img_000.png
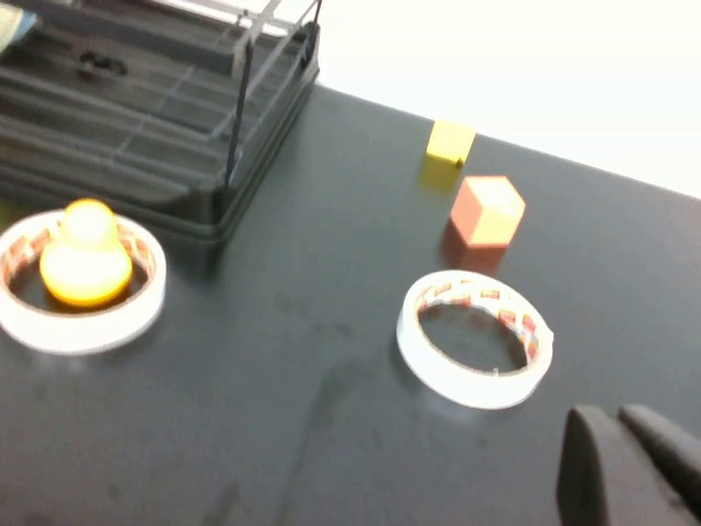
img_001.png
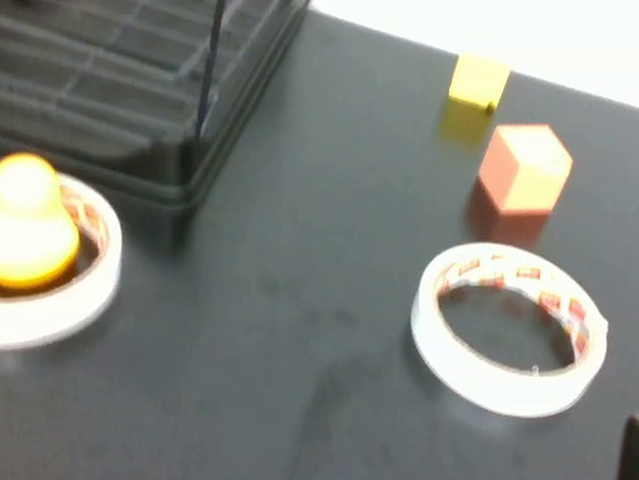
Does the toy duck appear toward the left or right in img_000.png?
Left
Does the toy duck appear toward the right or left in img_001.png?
Left
